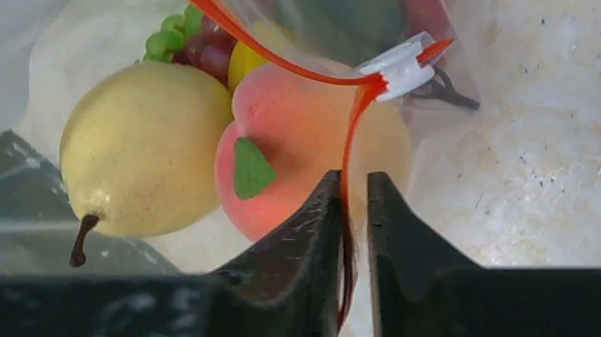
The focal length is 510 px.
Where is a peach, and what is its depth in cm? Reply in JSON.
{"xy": [296, 118], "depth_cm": 17.5}
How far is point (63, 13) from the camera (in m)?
0.400
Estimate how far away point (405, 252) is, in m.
0.083
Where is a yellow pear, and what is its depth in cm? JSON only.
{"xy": [138, 147], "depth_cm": 19.4}
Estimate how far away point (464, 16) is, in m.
0.348
